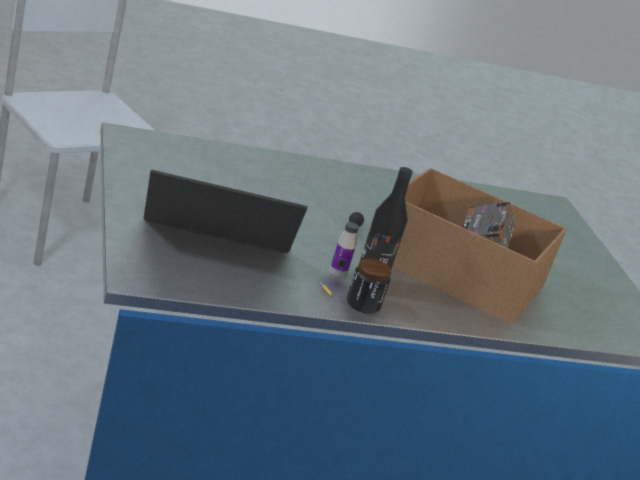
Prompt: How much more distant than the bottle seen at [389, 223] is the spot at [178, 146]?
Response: Approx. 0.51 m

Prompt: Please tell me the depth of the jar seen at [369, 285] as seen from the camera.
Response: Approx. 2.42 m

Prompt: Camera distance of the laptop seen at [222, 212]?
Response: Approx. 2.49 m

